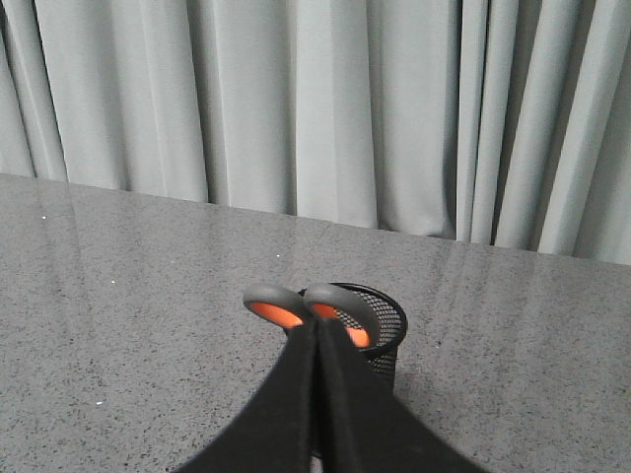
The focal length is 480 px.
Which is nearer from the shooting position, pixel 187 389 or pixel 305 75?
pixel 187 389

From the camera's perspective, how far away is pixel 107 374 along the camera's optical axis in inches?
16.47

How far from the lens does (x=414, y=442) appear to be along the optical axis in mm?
66

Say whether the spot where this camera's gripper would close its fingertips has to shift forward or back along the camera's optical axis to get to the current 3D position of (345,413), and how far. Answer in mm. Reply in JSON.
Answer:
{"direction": "back", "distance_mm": 43}

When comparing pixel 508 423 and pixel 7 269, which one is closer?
pixel 508 423

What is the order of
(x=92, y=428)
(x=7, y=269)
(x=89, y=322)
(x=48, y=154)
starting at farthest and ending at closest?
(x=48, y=154)
(x=7, y=269)
(x=89, y=322)
(x=92, y=428)

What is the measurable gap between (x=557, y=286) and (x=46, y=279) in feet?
1.97

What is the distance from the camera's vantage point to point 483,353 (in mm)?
463

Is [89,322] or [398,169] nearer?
[89,322]

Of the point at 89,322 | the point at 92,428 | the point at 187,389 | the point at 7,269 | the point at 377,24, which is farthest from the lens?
the point at 377,24

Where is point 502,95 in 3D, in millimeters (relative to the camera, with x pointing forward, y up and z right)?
(638, 172, 240)

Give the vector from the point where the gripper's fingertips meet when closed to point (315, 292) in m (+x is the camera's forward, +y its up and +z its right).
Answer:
(0.129, -0.002, -0.002)

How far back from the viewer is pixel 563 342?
48.3 cm

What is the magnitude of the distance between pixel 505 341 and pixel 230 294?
29.4 cm

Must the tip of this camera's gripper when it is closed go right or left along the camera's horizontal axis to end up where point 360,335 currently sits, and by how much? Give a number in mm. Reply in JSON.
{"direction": "right", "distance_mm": 22}

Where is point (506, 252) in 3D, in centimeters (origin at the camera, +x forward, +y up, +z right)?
(66.4, -3.7, 25.6)

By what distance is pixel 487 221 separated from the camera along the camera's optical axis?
2.337 ft

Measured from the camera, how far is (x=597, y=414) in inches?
15.54

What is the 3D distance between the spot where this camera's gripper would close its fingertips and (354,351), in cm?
2.3

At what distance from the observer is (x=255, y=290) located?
0.866ft

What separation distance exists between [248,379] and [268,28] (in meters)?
0.49

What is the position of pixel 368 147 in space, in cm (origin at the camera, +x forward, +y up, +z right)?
(70.7, 11.5, 7.2)

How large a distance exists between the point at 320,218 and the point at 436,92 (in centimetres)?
25.1

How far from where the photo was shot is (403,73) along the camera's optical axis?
0.67 meters

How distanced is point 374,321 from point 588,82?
20.17 inches

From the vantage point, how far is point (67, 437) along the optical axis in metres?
0.36

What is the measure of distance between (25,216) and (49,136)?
178mm
